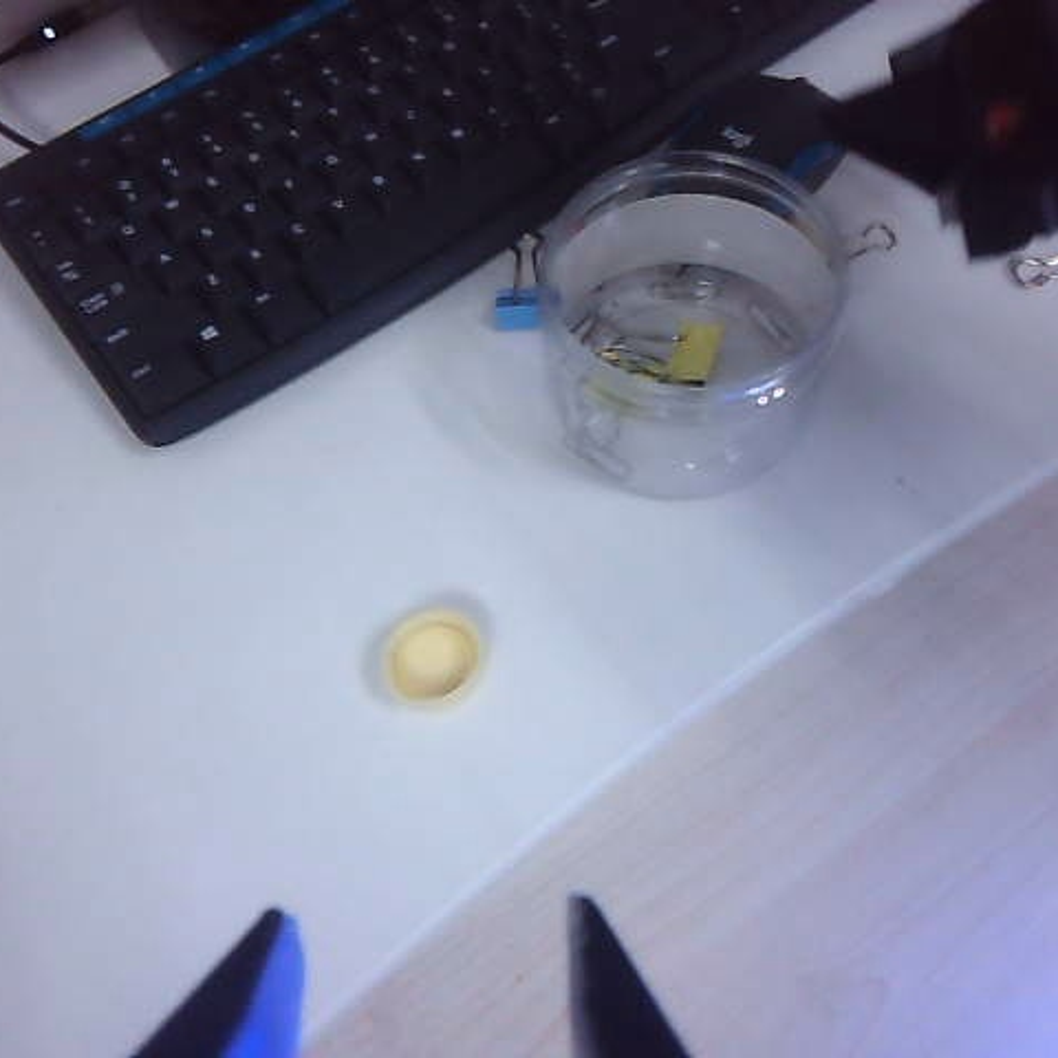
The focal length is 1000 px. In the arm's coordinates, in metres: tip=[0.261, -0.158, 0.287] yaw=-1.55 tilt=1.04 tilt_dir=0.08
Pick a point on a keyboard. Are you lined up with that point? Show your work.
Keyboard: at (241, 219)
Going straight down, the gripper lands at: (566, 1056)
Error right in the image ≈ -0.125 m
Error up in the image ≈ 0.286 m
Image right, in the arm's axes = (cos(yaw), sin(yaw)) = (cos(-1.55), sin(-1.55)) = (0.021, -1.000)
Image up, in the arm's axes = (-sin(yaw), cos(yaw)) = (1.000, 0.021)
Move = error right · image right + error up · image up = -0.125 · (0.021, -1.000) + 0.286 · (1.000, 0.021) = (0.283, 0.131) m
Goal = tip + move = (0.261, -0.158) + (0.283, 0.131) = (0.544, -0.027) m
Length of the move = √(0.283² + 0.131²) = 0.312 m
Lined up (within 0.02 m)? 0.312 ≥ 0.02, so no
